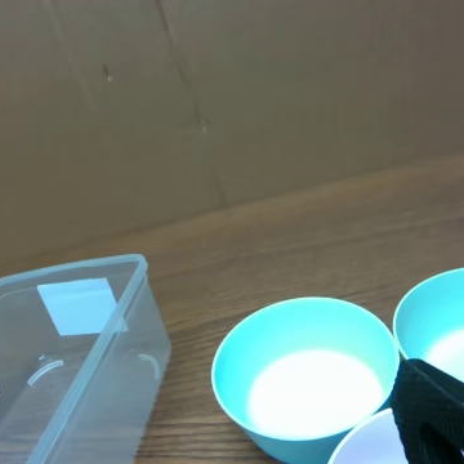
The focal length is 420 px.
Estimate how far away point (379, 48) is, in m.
0.50
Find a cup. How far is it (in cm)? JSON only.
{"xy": [304, 365], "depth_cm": 32.2}
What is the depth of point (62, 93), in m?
0.58
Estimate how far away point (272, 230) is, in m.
0.53
